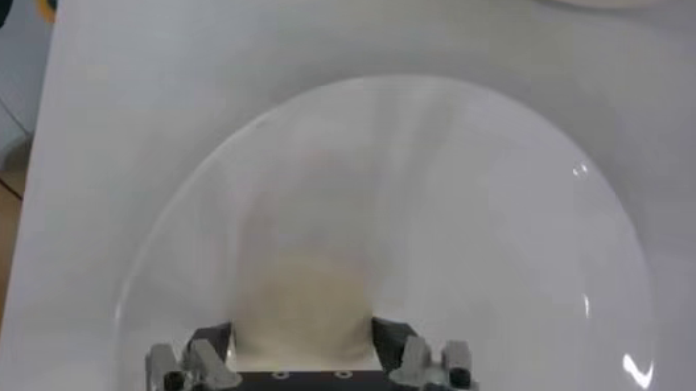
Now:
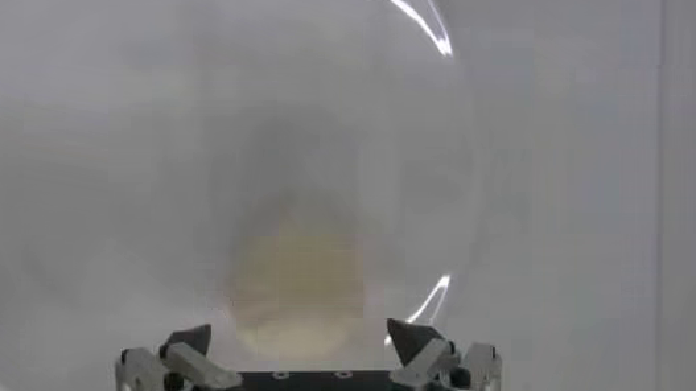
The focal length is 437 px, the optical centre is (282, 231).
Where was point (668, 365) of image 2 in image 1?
out of view
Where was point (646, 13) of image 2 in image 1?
out of view
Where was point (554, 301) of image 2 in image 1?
out of view
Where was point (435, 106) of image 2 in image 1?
[614, 341]
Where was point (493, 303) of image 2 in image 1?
out of view
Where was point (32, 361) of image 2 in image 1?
out of view
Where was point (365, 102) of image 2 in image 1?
[542, 323]
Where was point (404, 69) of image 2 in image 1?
[591, 300]
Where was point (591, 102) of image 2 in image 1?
out of view
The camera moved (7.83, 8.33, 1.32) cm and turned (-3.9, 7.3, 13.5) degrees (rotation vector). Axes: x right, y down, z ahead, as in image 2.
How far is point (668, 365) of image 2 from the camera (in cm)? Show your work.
In image 1: out of view, so can't triangulate
Depth by eye ≈ 37.9 cm
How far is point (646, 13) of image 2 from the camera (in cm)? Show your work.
In image 1: out of view, so can't triangulate
Depth by eye ≈ 35.3 cm
